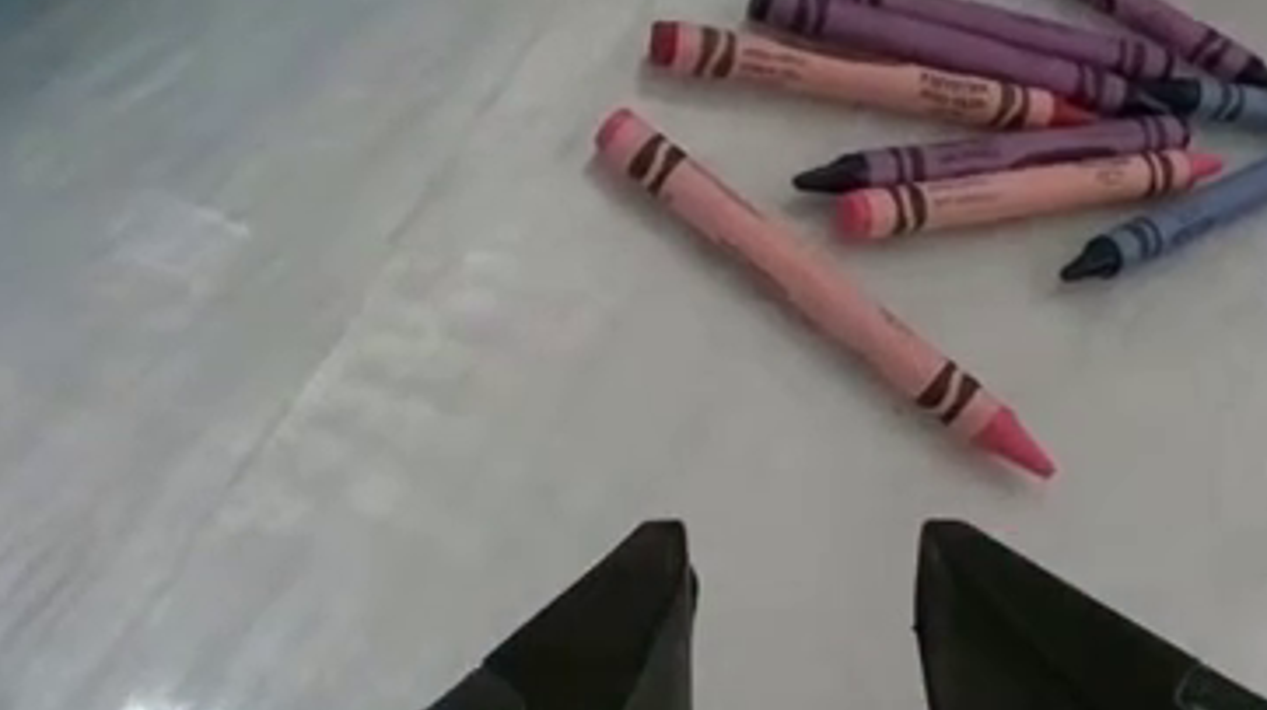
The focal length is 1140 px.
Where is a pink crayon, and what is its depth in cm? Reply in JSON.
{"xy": [638, 155], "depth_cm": 18.8}
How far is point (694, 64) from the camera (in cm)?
20.6
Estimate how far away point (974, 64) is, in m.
0.22
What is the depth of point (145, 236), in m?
0.16
